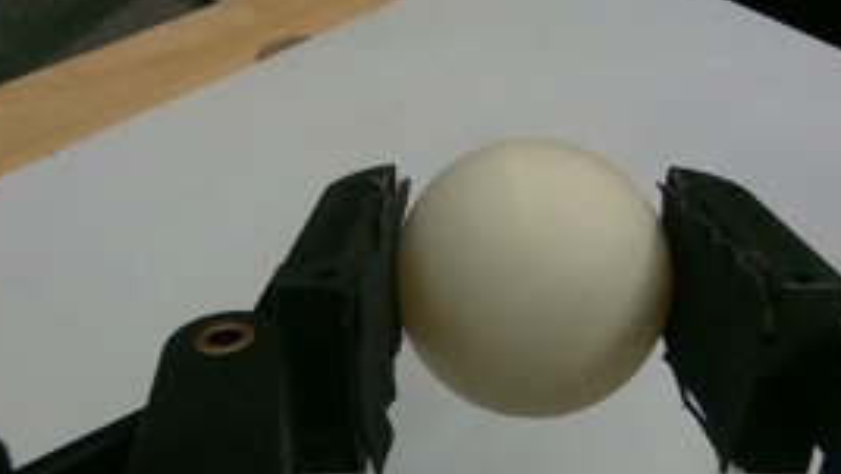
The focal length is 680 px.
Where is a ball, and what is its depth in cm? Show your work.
Pixel: (535, 255)
Edge pixels: (400, 277), (669, 277)
Size in the image = 669 - 400 = 269 px
Actual size: about 3.6 cm
Distance = focal length * actual size / size in the image = 680 * 3.6 / 269 = 9.1 cm
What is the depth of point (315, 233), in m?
0.09
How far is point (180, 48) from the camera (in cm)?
41.6
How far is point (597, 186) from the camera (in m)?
0.09
